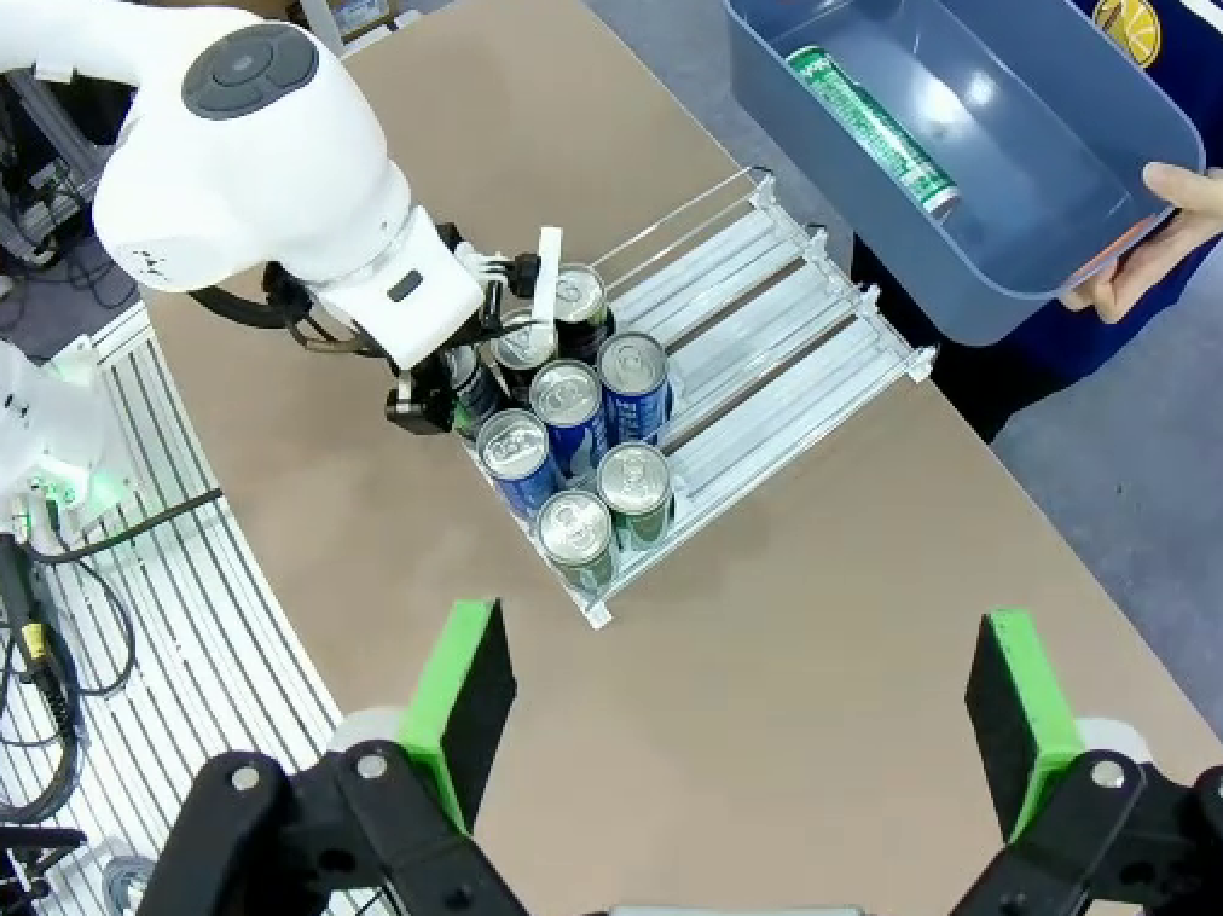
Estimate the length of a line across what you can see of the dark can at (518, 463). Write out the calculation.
True size ~ 4.6 cm
Opposite edges: (495, 478), (550, 443)
Size in the image = sqrt((550 - 495)**2 + (478 - 443)**2) = 65 px
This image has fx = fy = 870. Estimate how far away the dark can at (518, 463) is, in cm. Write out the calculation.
Distance from the camera = focal length * true size / size in the image = 870 * 4.6 / 65 = 61.6 cm
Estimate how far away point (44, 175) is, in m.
1.542
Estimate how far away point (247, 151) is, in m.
0.355
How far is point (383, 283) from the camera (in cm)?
45.9
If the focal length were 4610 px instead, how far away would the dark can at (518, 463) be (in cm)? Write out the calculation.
Distance from the camera = focal length * true size / size in the image = 4610 * 4.6 / 65 = 326.2 cm
